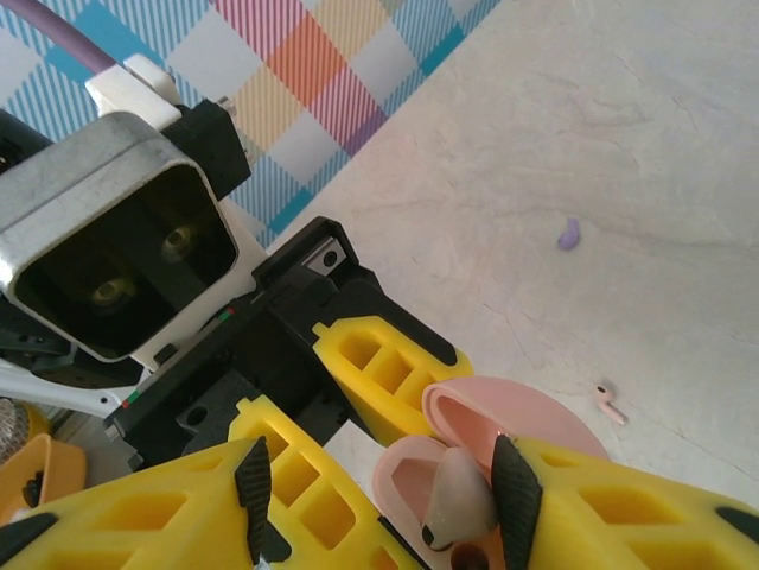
Is the small pink earbud at pixel (607, 406) in the direction the gripper goes when it moves right in the camera image?
a. yes
b. no

a.

To help a person at the camera spot the small pink earbud at pixel (607, 406), should I tell them it's right or left of the pale pink earbud at pixel (458, 502)?
a. right
b. left

a.

Say someone nudges the raised lid straight toward the middle of the picture. Would it slide right or left?
a. right
b. left

b.

Which gripper side, right or left, should face away from the purple earbud at pixel (571, 234) for a sideways push, as the camera sees it?
a. right
b. left

b.

Sliding a ruler held flat across the picture from its top edge downward, which of the purple earbud at pixel (571, 234) or the raised lid does the ruler reach first?
a. the raised lid
b. the purple earbud

b.

Swinging the camera left or right: which one points it more away from the raised lid?
a. left
b. right

a.

